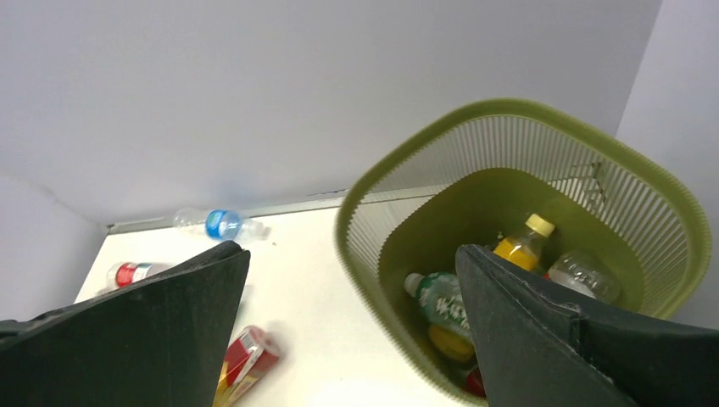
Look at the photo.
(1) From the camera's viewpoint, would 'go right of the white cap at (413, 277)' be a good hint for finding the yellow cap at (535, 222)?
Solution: yes
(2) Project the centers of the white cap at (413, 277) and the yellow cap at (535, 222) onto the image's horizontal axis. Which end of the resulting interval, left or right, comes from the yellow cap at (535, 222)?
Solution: right
